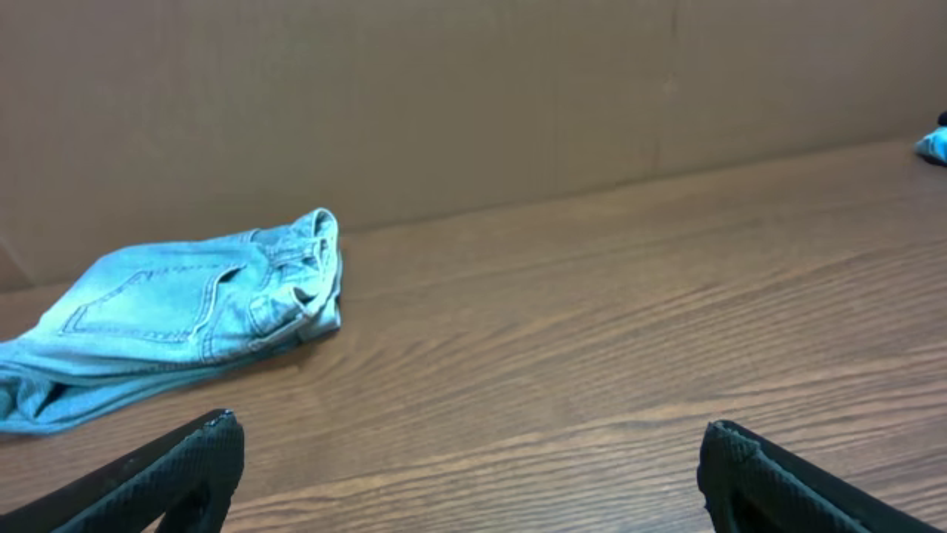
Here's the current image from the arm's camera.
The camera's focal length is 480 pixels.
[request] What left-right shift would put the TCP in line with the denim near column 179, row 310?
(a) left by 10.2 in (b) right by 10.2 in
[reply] (a)
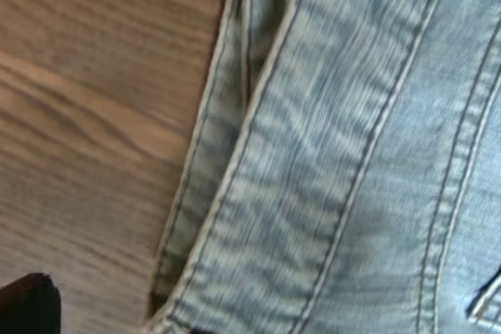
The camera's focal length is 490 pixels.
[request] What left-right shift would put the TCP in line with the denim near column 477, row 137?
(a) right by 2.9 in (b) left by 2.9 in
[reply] (a)
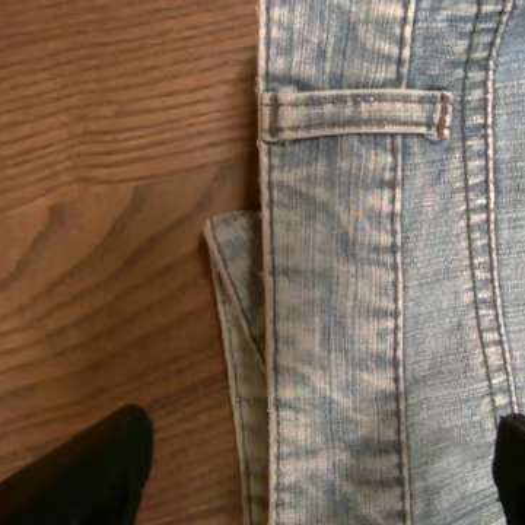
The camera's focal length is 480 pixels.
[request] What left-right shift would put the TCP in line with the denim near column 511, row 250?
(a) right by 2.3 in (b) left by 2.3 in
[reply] (a)
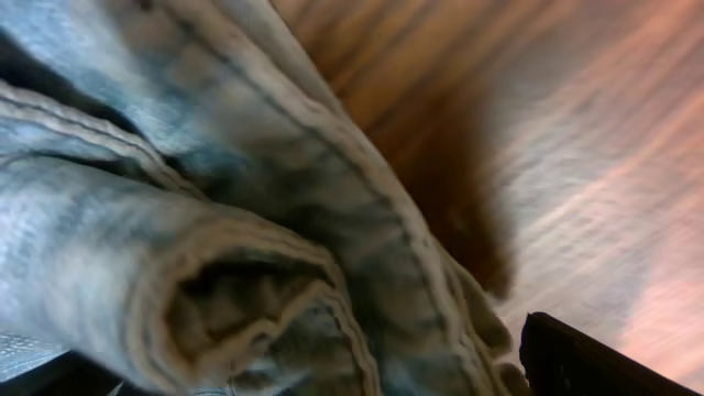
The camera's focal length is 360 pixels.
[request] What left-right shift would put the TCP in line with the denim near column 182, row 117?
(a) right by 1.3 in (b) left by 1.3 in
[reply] (b)
